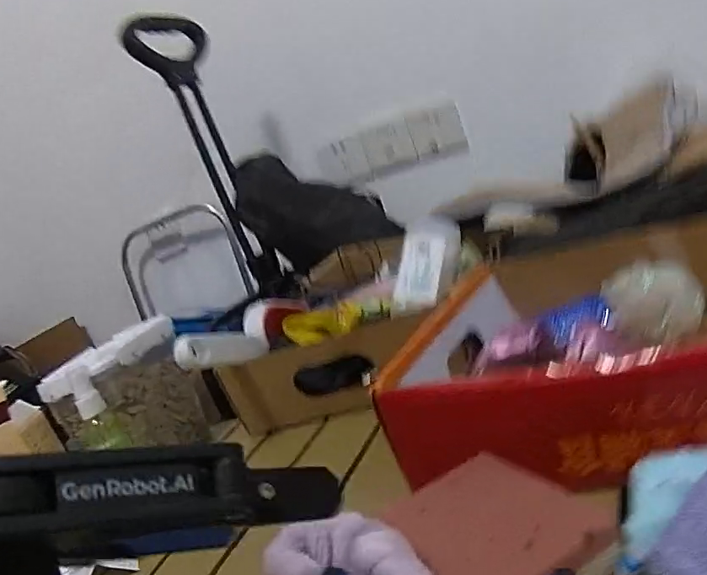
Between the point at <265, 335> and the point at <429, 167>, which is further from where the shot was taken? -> point at <429, 167>
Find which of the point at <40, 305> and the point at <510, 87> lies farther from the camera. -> point at <40, 305>
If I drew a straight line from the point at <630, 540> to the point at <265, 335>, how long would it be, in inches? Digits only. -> 16
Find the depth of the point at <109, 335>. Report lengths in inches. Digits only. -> 55
